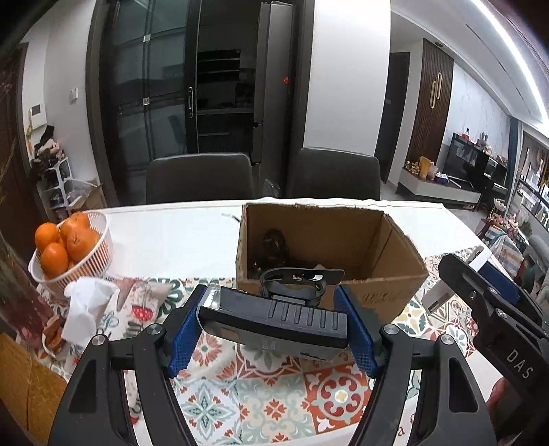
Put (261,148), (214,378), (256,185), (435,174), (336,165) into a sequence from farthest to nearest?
(435,174) > (256,185) > (261,148) > (336,165) > (214,378)

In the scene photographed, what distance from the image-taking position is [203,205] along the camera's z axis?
58.5 centimetres

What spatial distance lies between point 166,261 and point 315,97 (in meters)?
1.276

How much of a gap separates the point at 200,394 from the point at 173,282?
213mm

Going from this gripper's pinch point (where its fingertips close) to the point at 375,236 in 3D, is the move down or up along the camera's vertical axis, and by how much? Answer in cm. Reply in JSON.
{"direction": "up", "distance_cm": 2.8}

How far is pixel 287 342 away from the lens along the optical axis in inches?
3.31

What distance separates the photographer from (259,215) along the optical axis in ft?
1.021

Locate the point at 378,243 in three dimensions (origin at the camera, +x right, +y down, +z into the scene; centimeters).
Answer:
(18.3, 1.7, 32.9)

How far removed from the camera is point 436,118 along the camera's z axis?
1.858 meters

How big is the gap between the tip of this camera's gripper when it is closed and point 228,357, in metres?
0.203

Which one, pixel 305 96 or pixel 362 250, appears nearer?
pixel 362 250

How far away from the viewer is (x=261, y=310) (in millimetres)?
89

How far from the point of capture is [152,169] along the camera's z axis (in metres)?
0.600

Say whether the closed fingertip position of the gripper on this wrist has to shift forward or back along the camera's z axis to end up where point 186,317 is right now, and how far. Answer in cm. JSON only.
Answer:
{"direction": "back", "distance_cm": 4.9}

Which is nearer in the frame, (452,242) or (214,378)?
(214,378)

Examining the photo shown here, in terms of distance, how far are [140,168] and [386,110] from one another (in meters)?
3.327

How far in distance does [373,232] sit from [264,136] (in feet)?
4.530

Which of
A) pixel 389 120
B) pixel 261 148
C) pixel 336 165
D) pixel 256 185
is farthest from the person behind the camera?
pixel 389 120

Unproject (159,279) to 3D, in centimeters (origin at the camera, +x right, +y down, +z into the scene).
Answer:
(-22.1, 8.9, 36.3)

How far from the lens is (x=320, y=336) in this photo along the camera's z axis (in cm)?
8.1

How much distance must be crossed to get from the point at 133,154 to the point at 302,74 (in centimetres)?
131.7

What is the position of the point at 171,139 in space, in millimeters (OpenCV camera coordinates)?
(-715, -668, 1268)

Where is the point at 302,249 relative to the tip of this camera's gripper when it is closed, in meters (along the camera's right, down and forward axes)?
(0.052, -0.008, 0.223)

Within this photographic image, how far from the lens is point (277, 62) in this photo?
3.679ft

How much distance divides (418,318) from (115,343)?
44.4 cm

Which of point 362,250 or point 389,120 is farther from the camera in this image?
point 389,120

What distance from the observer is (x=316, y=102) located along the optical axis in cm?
114.7
